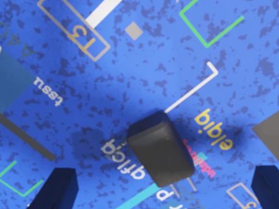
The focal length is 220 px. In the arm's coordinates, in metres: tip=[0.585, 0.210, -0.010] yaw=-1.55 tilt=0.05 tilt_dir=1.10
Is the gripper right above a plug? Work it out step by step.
Plug: at (161, 151)
Spot straight below the gripper: (165, 155)
Gap right in the image ≈ -0.002 m
Gap up in the image ≈ 0.003 m
Image right, in the arm's axes = (cos(yaw), sin(yaw)) = (cos(-1.55), sin(-1.55)) = (0.021, -1.000)
Image up, in the arm's axes = (-sin(yaw), cos(yaw)) = (1.000, 0.021)
Move = gap right × image right + gap up × image up = -0.002 × (0.021, -1.000) + 0.003 × (1.000, 0.021) = (0.003, 0.002) m
Goal = tip + move = (0.585, 0.210) + (0.003, 0.002) = (0.588, 0.212) m
Distance to move = √(0.003² + 0.002²) = 0.004 m
Lined up (within 0.02 m)? 0.004 < 0.02, so yes
